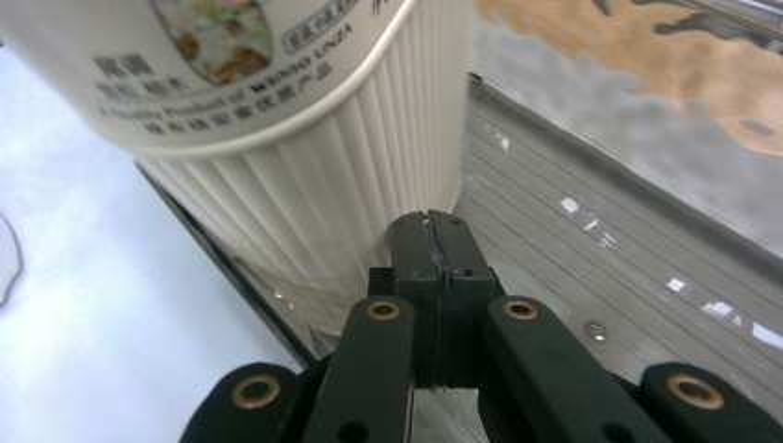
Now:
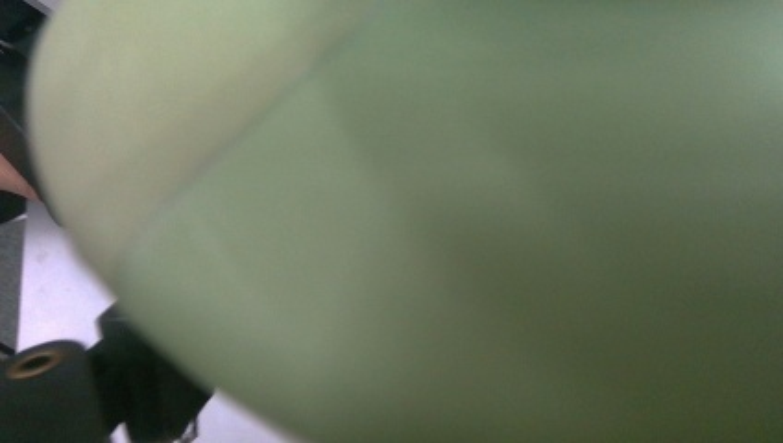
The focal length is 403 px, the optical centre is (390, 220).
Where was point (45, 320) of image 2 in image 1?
out of view
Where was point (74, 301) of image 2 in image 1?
out of view
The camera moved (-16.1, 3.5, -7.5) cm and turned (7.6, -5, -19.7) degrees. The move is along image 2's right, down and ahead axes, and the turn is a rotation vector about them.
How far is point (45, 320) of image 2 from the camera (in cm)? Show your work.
In image 1: out of view, so can't triangulate
Depth ≈ 20.4 cm
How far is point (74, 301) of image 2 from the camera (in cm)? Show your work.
In image 1: out of view, so can't triangulate
Depth ≈ 21.0 cm
